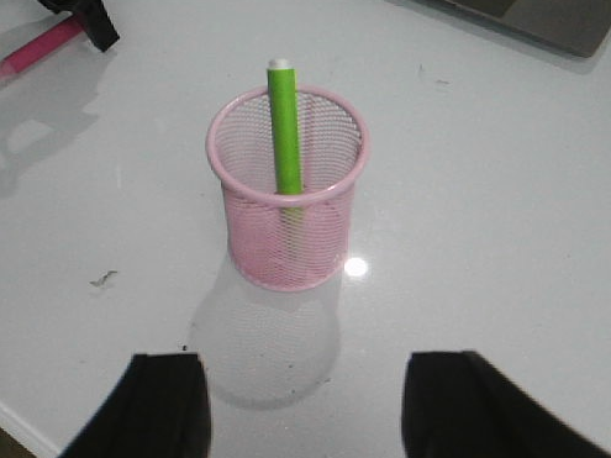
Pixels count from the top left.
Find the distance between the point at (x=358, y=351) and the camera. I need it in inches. That's 14.5 inches.
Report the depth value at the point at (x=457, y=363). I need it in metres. Its depth is about 0.109 metres.
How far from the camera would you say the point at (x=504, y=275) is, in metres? It's about 0.403 metres away.
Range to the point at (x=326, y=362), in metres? Maybe 0.364 metres.
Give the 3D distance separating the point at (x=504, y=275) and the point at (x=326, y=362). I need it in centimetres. That's roughly 13.3 centimetres.
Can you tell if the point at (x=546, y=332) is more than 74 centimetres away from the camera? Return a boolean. False
